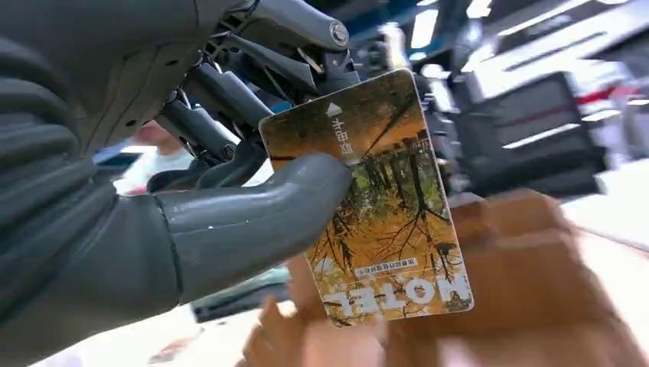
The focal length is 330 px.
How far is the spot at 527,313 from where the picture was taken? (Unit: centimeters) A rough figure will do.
22 cm
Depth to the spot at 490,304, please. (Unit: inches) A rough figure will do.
9 in
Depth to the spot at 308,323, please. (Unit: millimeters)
294 mm
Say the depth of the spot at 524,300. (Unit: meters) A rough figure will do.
0.22 m
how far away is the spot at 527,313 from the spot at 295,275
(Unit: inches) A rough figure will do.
7 in
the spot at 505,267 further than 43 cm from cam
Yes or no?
No
